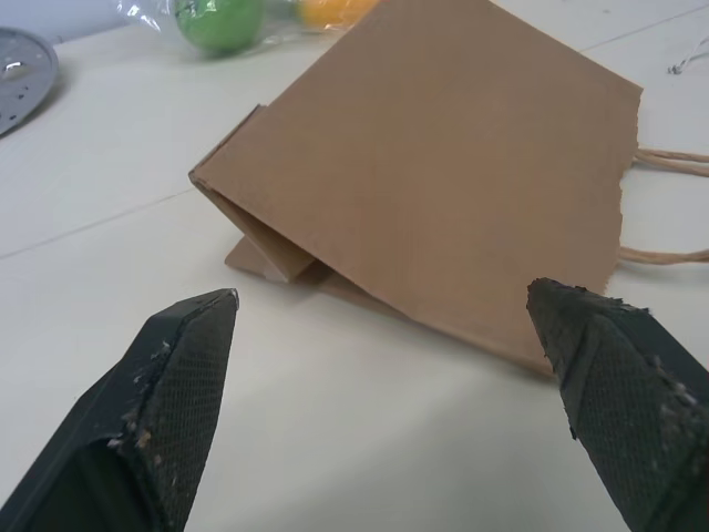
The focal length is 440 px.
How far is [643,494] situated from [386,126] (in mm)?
149

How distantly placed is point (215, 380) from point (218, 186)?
0.079 metres

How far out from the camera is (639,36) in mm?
335

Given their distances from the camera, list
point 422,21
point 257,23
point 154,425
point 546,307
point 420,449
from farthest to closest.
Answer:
point 257,23 > point 422,21 > point 420,449 > point 546,307 > point 154,425

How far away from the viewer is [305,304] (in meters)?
0.176

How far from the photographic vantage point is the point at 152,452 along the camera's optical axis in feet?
0.198

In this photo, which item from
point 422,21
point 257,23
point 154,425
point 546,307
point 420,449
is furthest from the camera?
point 257,23

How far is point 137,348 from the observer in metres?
0.068

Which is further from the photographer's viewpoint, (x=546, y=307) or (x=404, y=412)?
(x=404, y=412)

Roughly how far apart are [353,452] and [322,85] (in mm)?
139

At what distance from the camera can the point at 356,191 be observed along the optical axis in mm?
162

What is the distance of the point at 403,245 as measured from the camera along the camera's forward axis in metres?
0.159

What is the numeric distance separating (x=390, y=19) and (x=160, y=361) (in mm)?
206

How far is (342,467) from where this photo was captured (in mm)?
136

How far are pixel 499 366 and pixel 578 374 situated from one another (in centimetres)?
7.2

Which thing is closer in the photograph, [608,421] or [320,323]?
[608,421]

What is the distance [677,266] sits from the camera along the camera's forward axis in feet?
0.584

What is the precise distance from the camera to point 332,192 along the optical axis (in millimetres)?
159

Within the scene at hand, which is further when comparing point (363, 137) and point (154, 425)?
point (363, 137)

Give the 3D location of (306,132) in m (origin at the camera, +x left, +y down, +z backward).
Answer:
(0.017, -0.050, -0.166)

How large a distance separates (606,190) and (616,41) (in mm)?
211

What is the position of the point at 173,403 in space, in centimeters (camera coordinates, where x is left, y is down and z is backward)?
(2.7, 2.1, -6.6)

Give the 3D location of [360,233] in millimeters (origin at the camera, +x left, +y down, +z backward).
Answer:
(-3, -12, -156)
